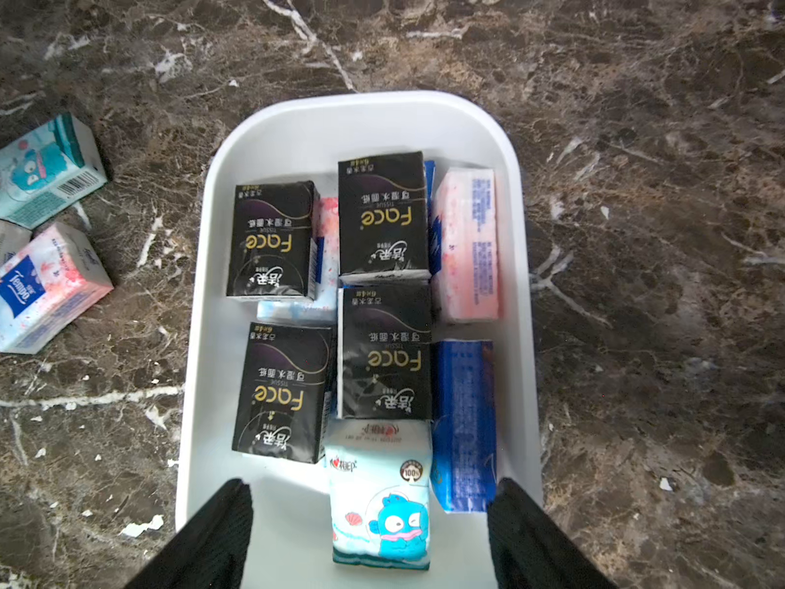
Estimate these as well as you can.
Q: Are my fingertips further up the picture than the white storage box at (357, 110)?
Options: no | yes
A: no
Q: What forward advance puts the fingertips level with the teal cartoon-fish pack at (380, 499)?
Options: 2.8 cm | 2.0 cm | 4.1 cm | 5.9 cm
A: 4.1 cm
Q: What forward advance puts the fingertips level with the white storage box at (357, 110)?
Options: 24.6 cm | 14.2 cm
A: 14.2 cm
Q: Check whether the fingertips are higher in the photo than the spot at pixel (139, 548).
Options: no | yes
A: yes
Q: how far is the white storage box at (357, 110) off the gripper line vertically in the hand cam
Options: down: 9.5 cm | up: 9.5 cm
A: up: 9.5 cm
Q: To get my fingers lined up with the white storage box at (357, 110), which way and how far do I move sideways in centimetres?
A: left: 0.6 cm
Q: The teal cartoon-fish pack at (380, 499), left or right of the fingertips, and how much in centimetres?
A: right: 0.7 cm
